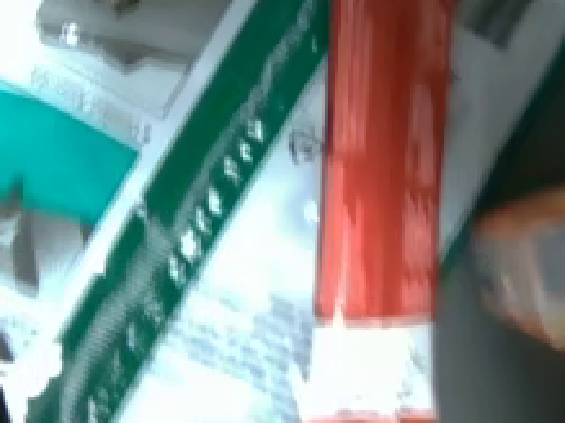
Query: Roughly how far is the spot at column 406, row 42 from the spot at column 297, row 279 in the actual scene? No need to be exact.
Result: 6 centimeters
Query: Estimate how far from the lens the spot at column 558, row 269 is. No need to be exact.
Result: 17 centimeters
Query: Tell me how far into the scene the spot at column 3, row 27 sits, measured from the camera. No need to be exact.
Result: 19 centimeters
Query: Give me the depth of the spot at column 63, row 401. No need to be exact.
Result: 20 centimeters
